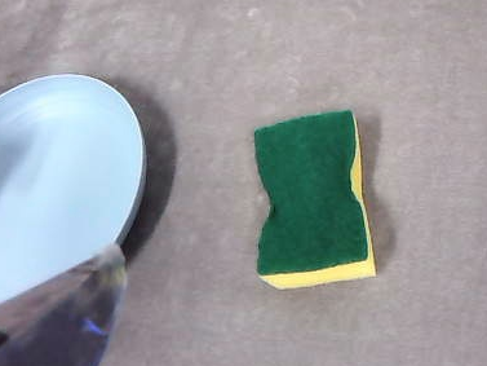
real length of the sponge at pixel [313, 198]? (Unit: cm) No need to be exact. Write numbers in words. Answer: Ten centimetres
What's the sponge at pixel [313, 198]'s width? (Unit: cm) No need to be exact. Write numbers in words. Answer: Six centimetres
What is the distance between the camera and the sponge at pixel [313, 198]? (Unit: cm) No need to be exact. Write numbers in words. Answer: Thirty-five centimetres
